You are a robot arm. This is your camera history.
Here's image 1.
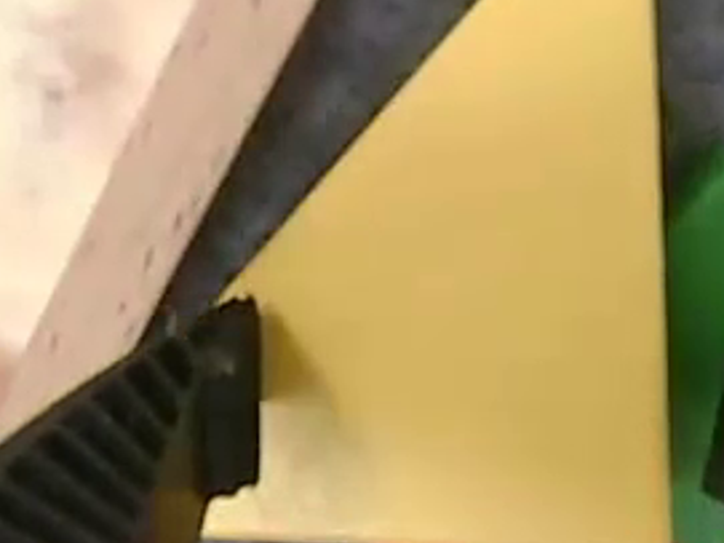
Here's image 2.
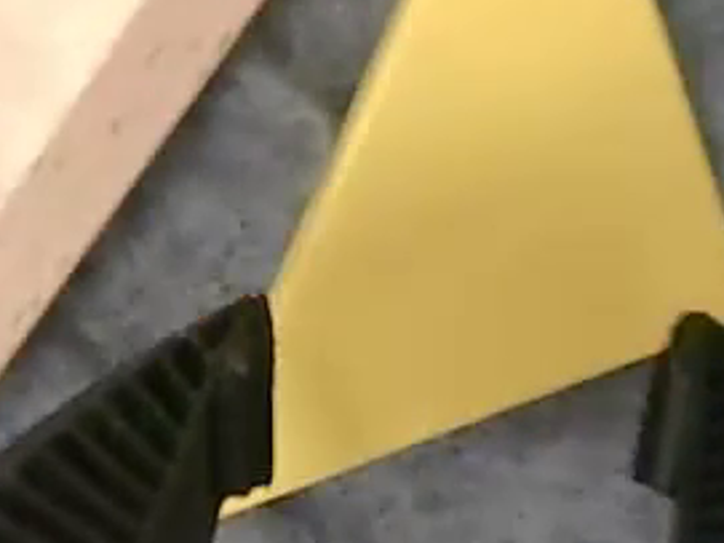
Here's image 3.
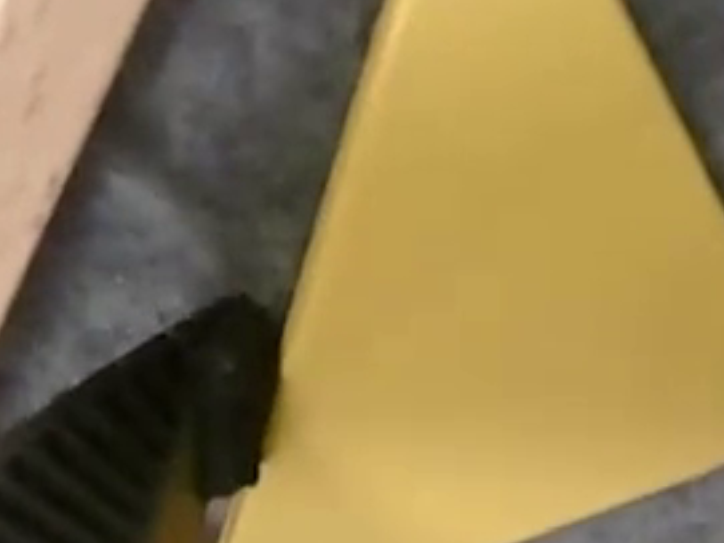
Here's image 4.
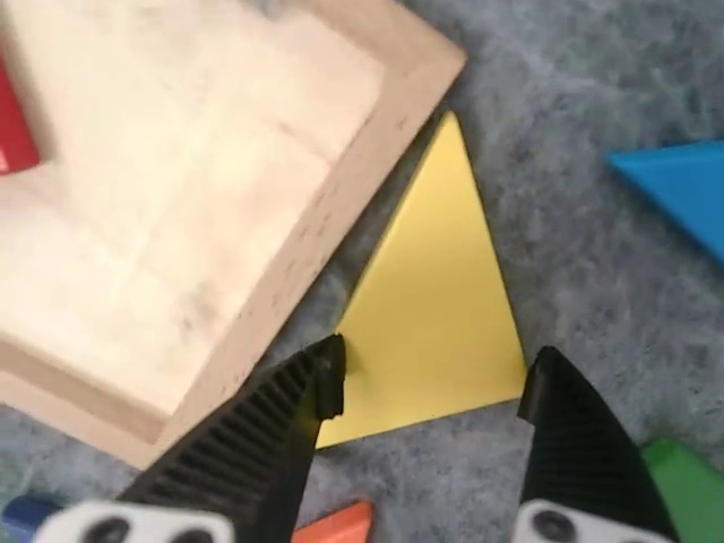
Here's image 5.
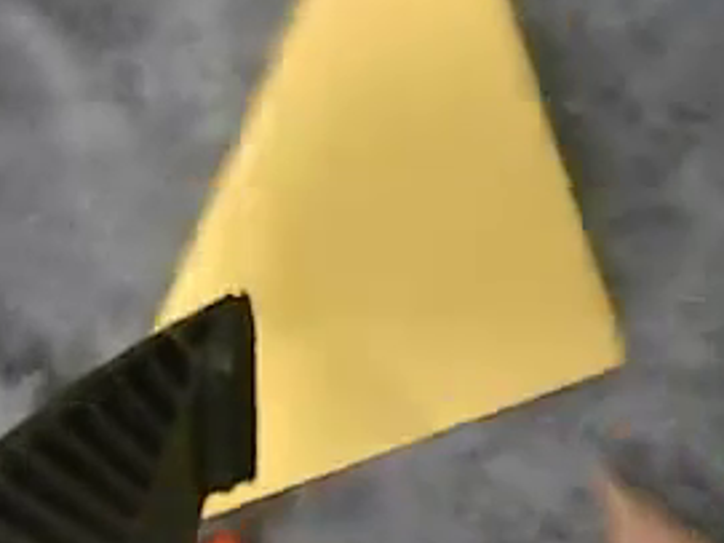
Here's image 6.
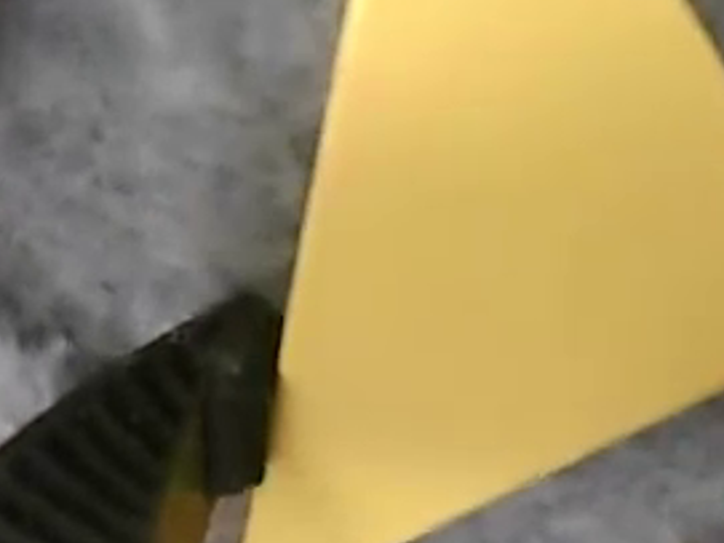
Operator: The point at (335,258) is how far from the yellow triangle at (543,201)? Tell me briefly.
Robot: 0.038 m
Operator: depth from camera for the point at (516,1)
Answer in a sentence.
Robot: The point at (516,1) sits about 0.197 m away.
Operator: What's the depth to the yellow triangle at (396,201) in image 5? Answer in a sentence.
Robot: I'd estimate 0.267 m.
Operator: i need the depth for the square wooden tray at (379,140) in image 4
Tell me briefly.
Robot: 0.281 m.
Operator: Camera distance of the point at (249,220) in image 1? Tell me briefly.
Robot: Looks like 0.351 m.
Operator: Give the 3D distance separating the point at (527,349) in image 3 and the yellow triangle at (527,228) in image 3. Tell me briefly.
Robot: ~0.027 m
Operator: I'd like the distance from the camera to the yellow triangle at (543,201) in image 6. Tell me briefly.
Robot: Approximately 0.214 m.
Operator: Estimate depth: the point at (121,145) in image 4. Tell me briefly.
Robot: Roughly 0.309 m from the viewpoint.
